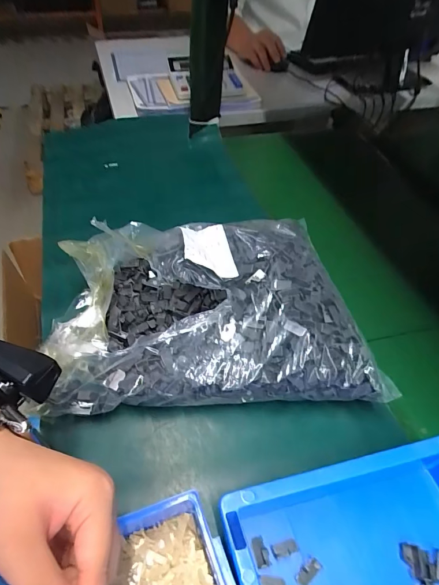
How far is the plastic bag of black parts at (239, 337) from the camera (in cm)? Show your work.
Opposite edges: (22, 409), (399, 392)
Physical size: about 41.3 cm
Apparent size = sqrt((399 - 22)^2 + (409 - 392)^2) = 377 px
Focal length: about 350 px
Depth = focal length * physical size / apparent size = 350 * 41.3 / 377 = 38.3 cm
